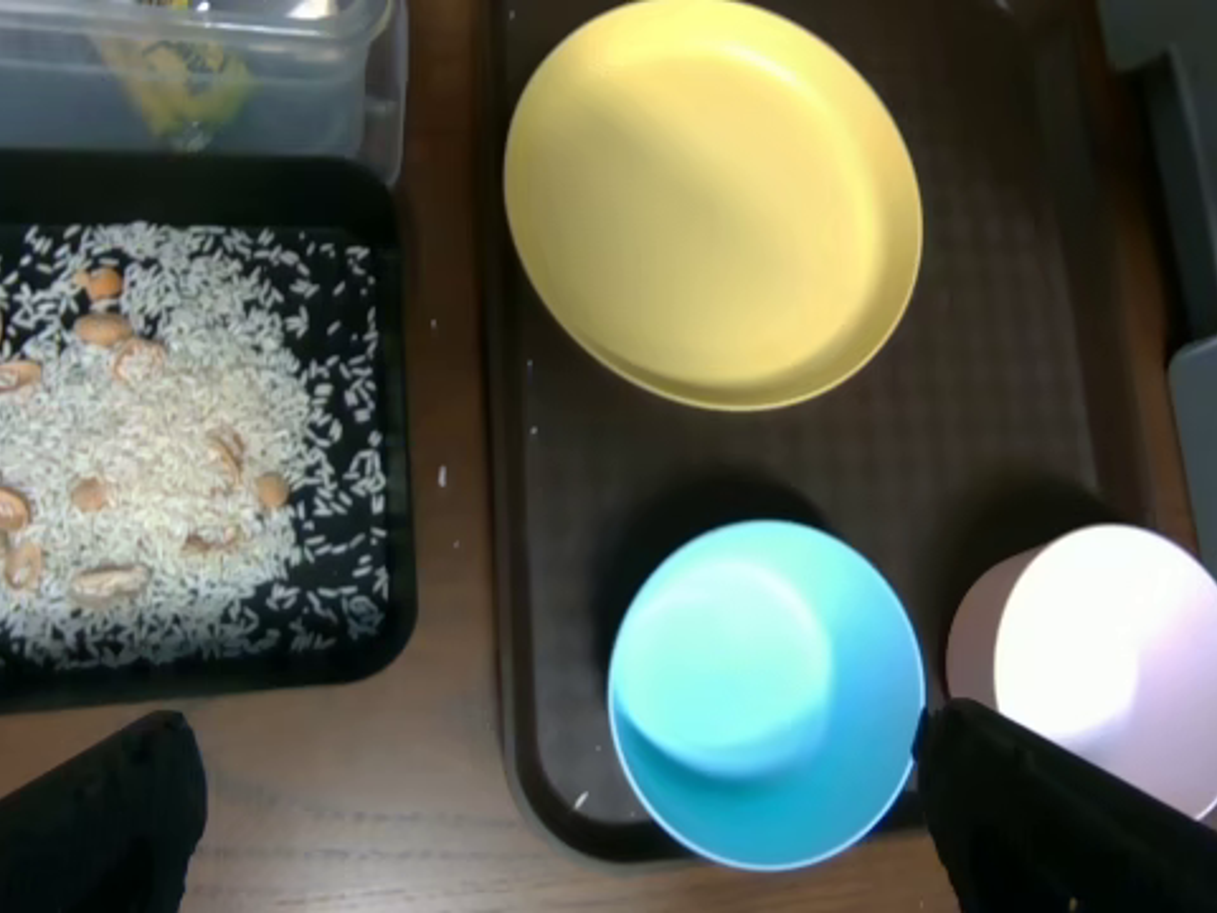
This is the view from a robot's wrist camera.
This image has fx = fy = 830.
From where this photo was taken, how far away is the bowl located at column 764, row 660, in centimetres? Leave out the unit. 32.7
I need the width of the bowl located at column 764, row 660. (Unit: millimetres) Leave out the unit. 115
